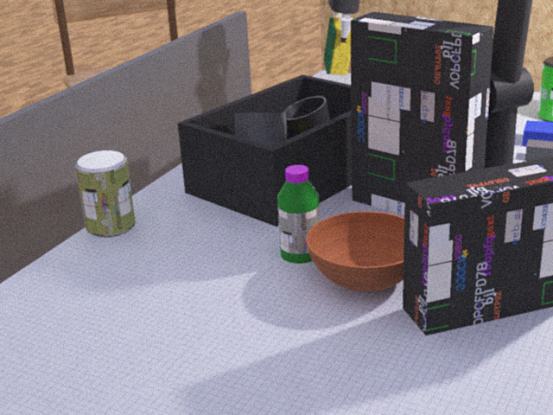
the box located at (492,243) distance to camera: 927mm.
the bottle located at (296,214) to the block located at (546,150) dist: 515mm.
lens-to-block located at (546,150) distance: 1369mm.
